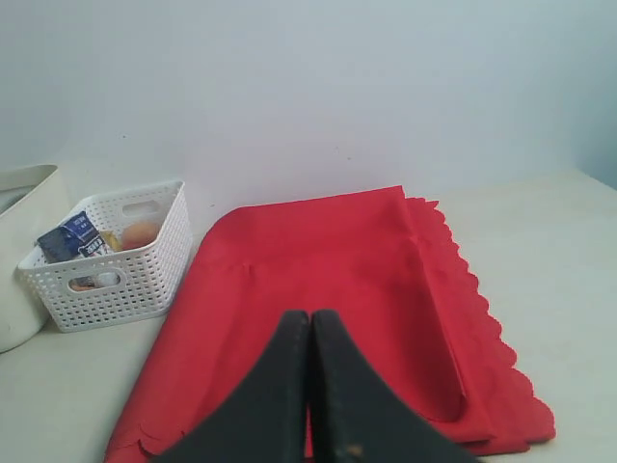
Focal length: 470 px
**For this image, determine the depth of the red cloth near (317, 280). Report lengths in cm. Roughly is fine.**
53 cm.

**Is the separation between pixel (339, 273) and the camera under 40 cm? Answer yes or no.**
No.

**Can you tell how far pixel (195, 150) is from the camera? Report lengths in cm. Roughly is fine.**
67 cm.

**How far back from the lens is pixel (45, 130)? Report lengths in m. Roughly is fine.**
0.65 m.

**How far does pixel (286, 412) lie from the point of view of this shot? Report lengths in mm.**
73 mm.

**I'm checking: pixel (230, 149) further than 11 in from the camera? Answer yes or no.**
Yes.

